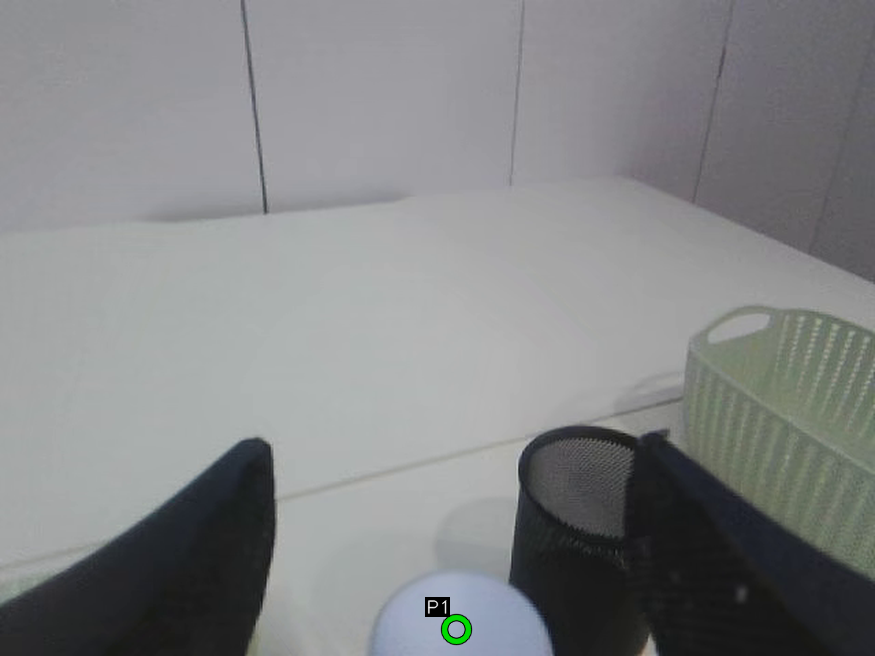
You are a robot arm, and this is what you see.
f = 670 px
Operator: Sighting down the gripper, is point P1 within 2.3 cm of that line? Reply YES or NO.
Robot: NO
